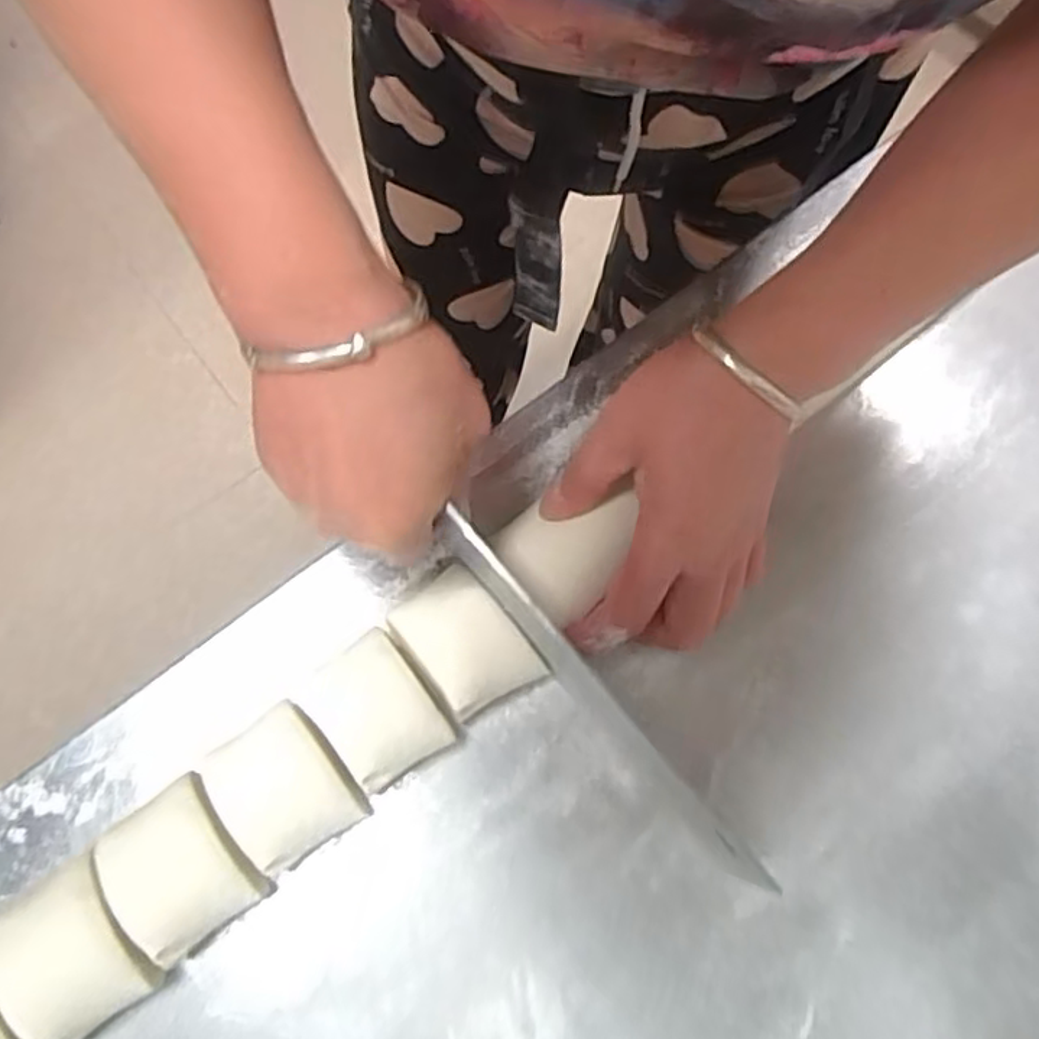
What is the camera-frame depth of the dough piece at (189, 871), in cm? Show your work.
Edge pixels: (114, 918), (223, 837)
Physical span parallel to the image plane ≈ 5.2 cm
Span in pixels = √((223 − 114)² + (918 − 837)²) = 136 px
Focal length ≈ 850 px
Distance = focal length × physical span / span in pixels = 850 × 5.2 / 136 = 32.5 cm
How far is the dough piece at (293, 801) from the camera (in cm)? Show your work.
Edge pixels: (238, 735), (319, 847)
Physical span parallel to the image plane ≈ 5.4 cm
Span in pixels = √((319 − 238)² + (847 − 735)²) = 138 px
Distance = focal length × physical span / span in pixels = 850 × 5.4 / 138 = 33.3 cm
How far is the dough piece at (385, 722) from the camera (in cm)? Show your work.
Edge pixels: (334, 657), (415, 769)
Physical span parallel to the image plane ≈ 5.6 cm
Span in pixels = √((415 − 334)² + (769 − 657)²) = 138 px
Distance = focal length × physical span / span in pixels = 850 × 5.6 / 138 = 34.5 cm
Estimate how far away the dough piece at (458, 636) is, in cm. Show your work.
Edge pixels: (423, 586), (507, 698)
Physical span parallel to the image plane ≈ 5.9 cm
Span in pixels = √((507 − 423)² + (698 − 586)²) = 140 px
Distance = focal length × physical span / span in pixels = 850 × 5.9 / 140 = 35.8 cm
